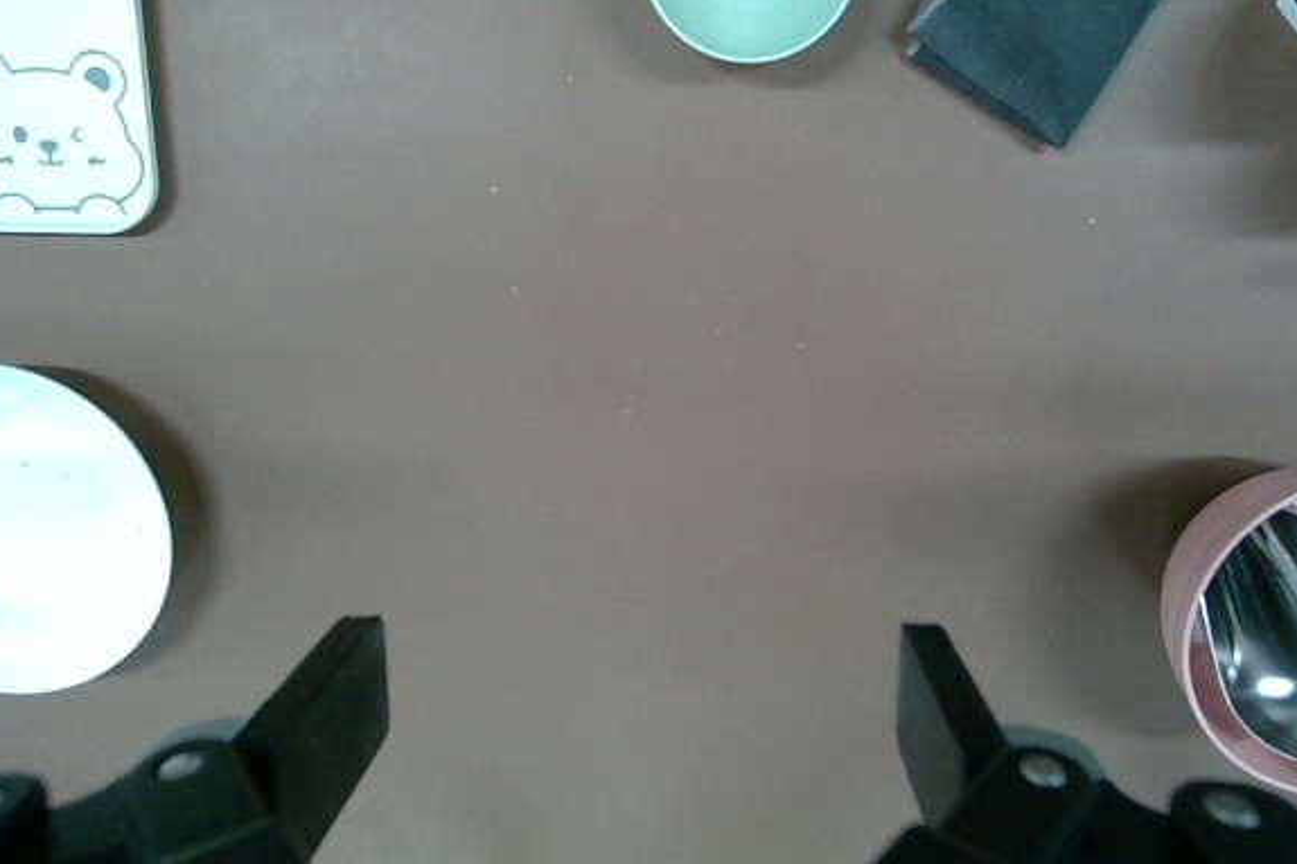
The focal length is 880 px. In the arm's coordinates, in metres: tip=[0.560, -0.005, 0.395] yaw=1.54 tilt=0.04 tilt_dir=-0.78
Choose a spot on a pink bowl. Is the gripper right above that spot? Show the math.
Pink bowl: pixel (1230, 519)
Where the gripper would land: (701, 330)
Error right in the image ≈ 0.296 m
Error up in the image ≈ -0.100 m
Image right, in the arm's axes = (cos(yaw), sin(yaw)) = (cos(1.54), sin(1.54)) = (0.031, 1.000)
Image up, in the arm's axes = (-sin(yaw), cos(yaw)) = (-1.000, 0.031)
Move = error right · image right + error up · image up = 0.296 · (0.031, 1.000) + (-0.100) · (-1.000, 0.031) = (0.109, 0.293) m
Goal = tip + move = (0.560, -0.005) + (0.109, 0.293) = (0.669, 0.288) m
Distance to move = √(0.109² + 0.293²) = 0.313 m
Lined up (within 0.02 m)? 0.313 ≥ 0.02, so no
